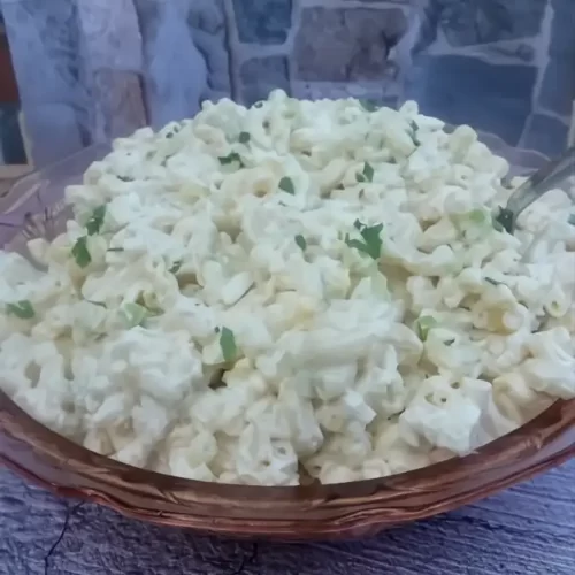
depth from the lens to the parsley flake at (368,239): 466 mm
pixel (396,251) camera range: 469 mm
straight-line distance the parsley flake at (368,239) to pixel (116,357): 99 mm
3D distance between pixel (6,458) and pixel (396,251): 155 mm
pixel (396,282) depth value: 473 mm
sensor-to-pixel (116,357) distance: 442 mm
